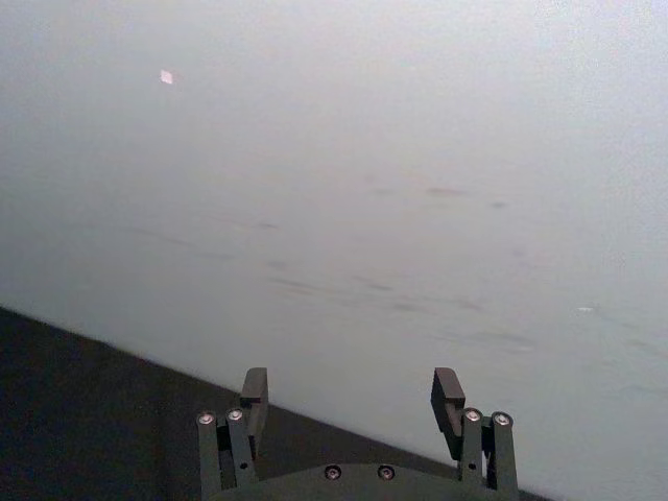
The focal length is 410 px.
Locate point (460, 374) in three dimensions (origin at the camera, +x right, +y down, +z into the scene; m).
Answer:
(0.131, 0.125, 0.415)

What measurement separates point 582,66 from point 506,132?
70 millimetres

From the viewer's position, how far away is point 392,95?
36.5 cm

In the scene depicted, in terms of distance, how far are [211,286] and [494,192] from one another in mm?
325

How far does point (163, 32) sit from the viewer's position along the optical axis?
422 millimetres

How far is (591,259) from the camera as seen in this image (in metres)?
0.350

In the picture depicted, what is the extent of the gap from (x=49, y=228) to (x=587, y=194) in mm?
628

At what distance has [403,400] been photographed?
0.443 m

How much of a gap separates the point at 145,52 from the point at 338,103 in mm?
224

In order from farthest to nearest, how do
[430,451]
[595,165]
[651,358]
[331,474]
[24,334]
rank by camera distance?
[24,334]
[430,451]
[651,358]
[595,165]
[331,474]

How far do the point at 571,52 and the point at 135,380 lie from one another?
55.9 centimetres

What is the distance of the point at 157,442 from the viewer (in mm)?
416

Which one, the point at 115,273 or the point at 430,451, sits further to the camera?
the point at 115,273

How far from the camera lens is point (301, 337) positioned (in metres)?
0.464

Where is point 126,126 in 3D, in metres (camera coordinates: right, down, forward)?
(-0.234, -0.142, 0.466)

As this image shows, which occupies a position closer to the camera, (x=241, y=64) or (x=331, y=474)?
(x=331, y=474)

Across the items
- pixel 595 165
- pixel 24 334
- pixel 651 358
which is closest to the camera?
pixel 595 165

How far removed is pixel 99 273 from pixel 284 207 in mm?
291

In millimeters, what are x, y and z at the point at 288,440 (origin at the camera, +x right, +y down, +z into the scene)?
(-47, 204, 440)

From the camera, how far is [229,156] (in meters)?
0.434

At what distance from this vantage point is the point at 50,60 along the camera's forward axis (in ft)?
1.562

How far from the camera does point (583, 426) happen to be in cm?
39.2

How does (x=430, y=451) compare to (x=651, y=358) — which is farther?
(x=430, y=451)
